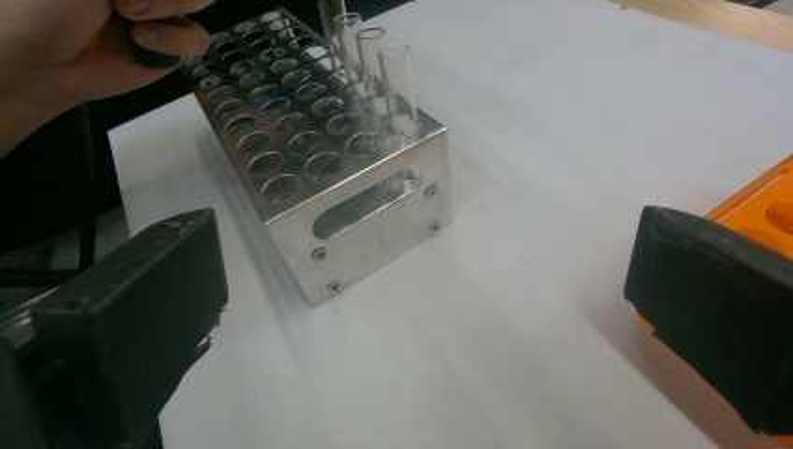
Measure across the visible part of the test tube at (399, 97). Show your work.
True size: about 4.3 cm
Endpoints: (392, 45), (405, 134)
Size in the image = sqrt((405 - 392)^2 + (134 - 45)^2) = 90 px
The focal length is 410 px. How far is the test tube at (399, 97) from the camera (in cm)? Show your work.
Depth = focal length * true size / size in the image = 410 * 4.3 / 90 = 19.6 cm
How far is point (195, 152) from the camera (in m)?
0.362
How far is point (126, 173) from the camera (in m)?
0.360
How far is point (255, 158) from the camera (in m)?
0.214
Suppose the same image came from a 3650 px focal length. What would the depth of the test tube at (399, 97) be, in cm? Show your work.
Depth = focal length * true size / size in the image = 3650 * 4.3 / 90 = 174.4 cm
